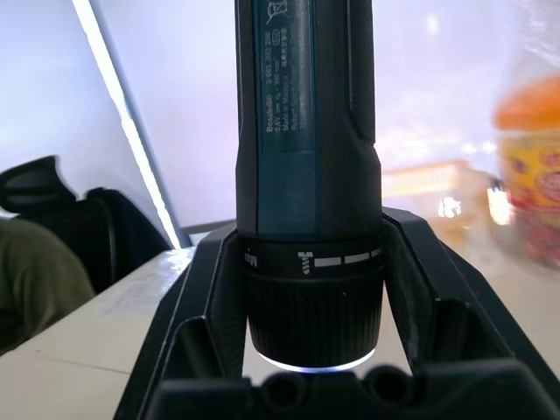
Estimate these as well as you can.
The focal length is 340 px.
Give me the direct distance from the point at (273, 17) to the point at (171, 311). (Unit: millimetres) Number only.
65
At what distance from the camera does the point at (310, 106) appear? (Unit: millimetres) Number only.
74
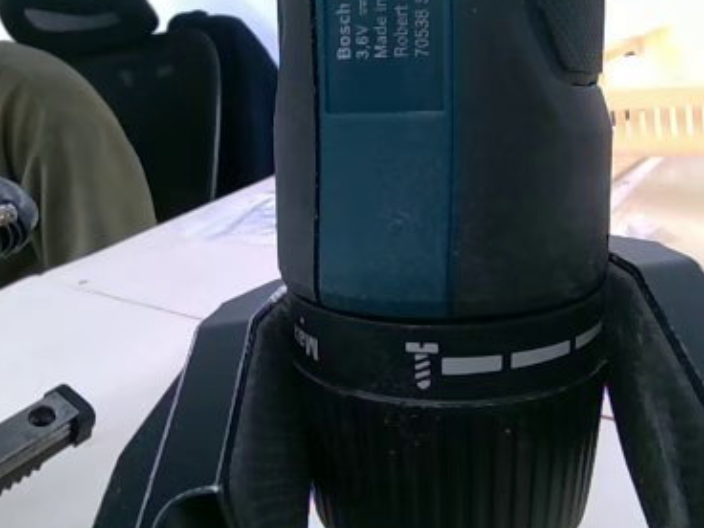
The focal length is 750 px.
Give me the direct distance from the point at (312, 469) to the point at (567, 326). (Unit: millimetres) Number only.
34
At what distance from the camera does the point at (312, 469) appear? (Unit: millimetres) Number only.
88
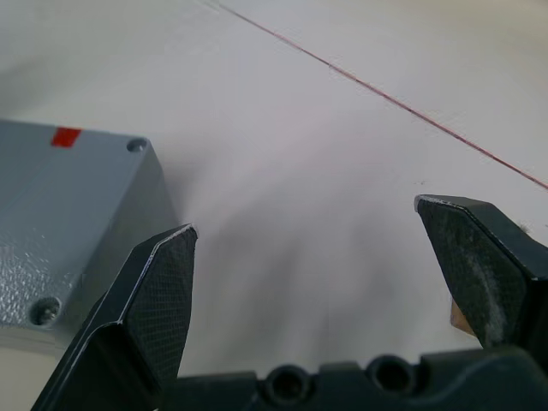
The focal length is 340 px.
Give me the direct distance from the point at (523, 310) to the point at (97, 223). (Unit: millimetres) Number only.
109
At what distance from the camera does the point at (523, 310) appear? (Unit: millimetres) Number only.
60
